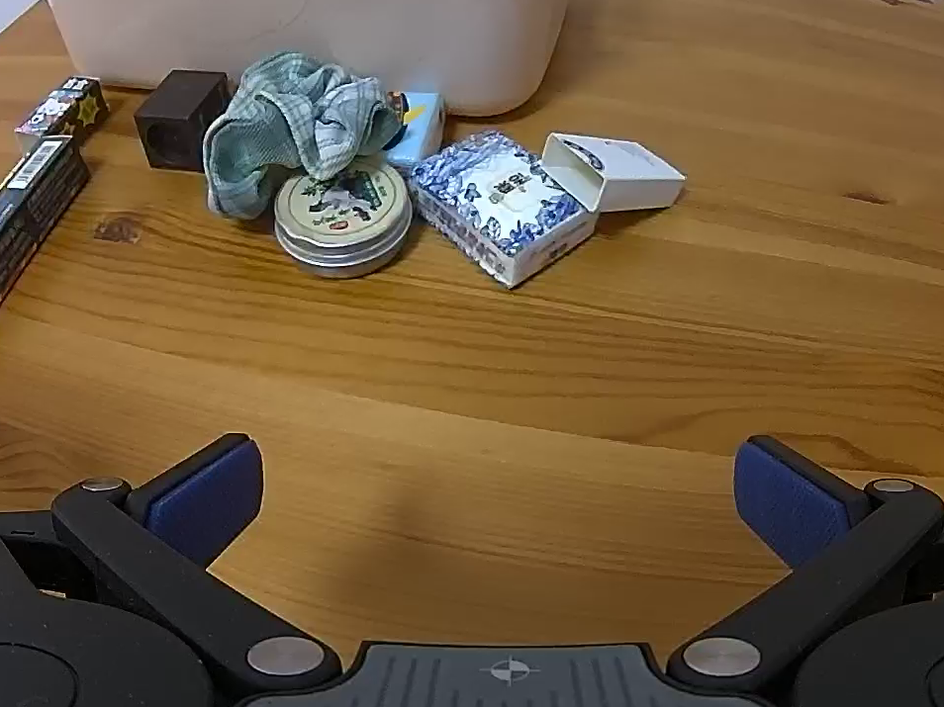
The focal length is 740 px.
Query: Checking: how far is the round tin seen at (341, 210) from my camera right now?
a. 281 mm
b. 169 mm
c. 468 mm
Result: a. 281 mm
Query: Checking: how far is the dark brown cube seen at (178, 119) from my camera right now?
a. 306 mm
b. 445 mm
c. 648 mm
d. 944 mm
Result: a. 306 mm
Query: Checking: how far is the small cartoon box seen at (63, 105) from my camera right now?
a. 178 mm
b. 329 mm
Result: b. 329 mm
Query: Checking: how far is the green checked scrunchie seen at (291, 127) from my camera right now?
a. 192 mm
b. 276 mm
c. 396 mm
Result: b. 276 mm
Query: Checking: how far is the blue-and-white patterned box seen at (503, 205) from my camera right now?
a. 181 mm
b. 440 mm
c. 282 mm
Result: c. 282 mm
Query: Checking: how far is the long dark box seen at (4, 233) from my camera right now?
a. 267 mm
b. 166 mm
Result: a. 267 mm
